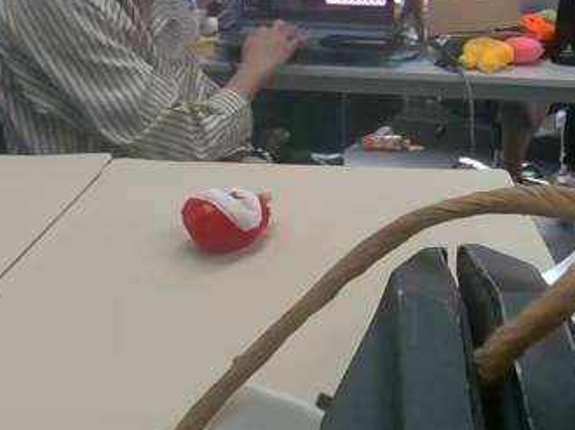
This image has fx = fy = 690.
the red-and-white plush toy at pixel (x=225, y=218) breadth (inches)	2.6
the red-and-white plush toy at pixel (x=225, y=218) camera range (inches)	20.5
